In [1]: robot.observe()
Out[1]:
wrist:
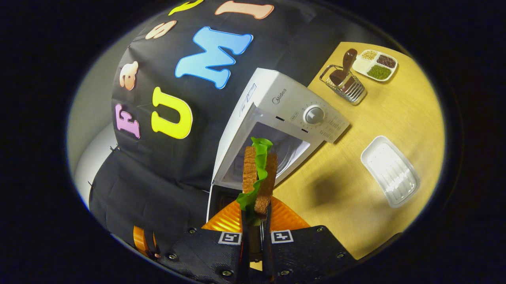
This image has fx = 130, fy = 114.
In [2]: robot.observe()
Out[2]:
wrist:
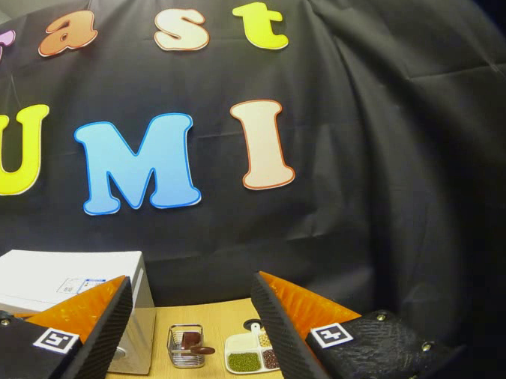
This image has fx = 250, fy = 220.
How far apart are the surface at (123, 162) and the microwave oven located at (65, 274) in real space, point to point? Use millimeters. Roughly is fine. 382 mm.
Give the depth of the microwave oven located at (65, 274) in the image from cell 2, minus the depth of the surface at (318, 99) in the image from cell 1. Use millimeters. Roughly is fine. 153 mm.
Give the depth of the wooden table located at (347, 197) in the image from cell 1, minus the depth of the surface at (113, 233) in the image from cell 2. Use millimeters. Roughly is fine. -390 mm.
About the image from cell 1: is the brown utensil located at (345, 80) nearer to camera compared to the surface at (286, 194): Yep.
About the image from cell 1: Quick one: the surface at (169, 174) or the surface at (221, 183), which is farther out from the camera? The surface at (169, 174).
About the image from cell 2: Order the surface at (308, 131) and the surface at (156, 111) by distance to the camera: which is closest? The surface at (156, 111).
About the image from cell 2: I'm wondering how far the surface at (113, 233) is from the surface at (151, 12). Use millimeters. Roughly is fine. 859 mm.
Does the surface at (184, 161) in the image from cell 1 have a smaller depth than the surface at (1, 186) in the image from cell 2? Nope.
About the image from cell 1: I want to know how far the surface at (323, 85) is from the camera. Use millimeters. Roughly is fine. 383 mm.
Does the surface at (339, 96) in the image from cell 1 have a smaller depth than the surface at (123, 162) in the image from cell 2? Yep.
